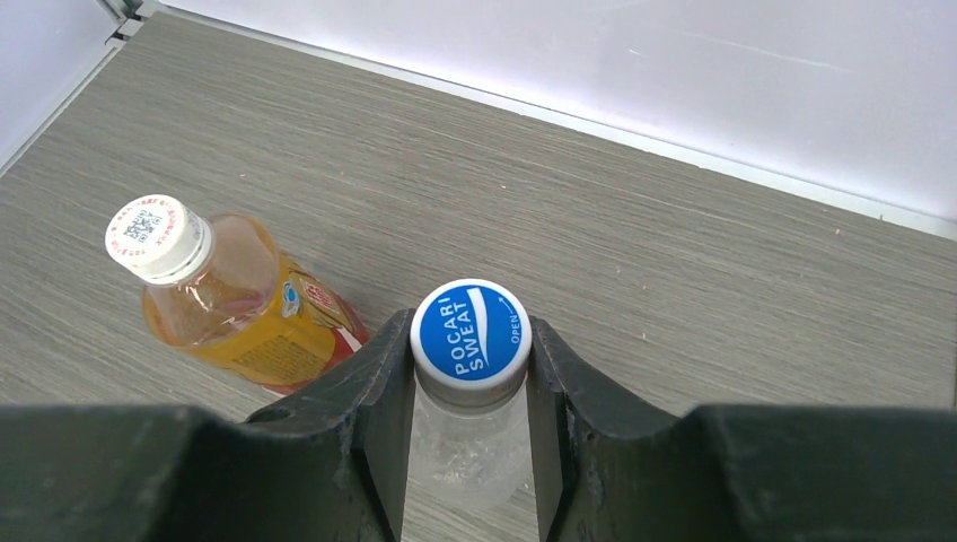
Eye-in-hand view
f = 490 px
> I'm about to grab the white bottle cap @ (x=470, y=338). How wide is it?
~29 millimetres
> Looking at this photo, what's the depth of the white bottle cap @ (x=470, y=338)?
~118 millimetres
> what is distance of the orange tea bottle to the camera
~200 millimetres
